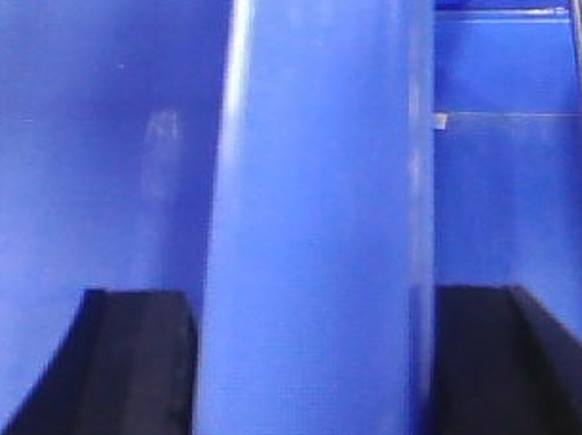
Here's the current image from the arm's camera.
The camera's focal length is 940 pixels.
What's the depth of point (339, 56) in this frame?
Answer:
Relative to the camera, point (339, 56) sits at a depth of 4.0 inches.
please estimate depth for point (137, 99)
Answer:
The camera sees point (137, 99) at a depth of 11.8 inches.
Need depth of point (415, 52) from the camera.
Answer:
The depth of point (415, 52) is 4.1 inches.
How far does the camera sit from point (299, 255)?
Answer:
In camera coordinates, point (299, 255) has a depth of 3.7 inches.
What distance separates point (290, 261) from the camera?
Answer:
The camera sees point (290, 261) at a depth of 3.7 inches.
